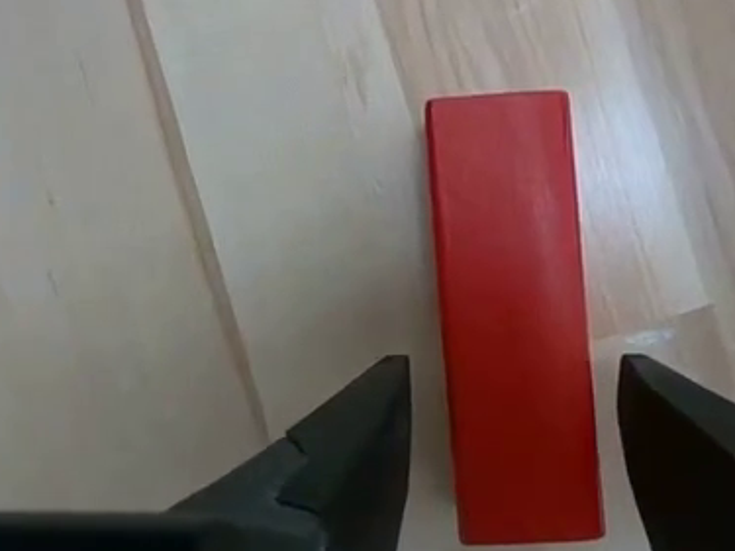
What's the red block's width, in inches? No need to be exact. Say it as you would aloud.
one inch
The red block — real length, in inches? No need to be exact. Say it as you would aloud.
three inches
From this vantage point, how far off is the red block, in inches? No need to be exact. Say it as you would aloud.
four inches
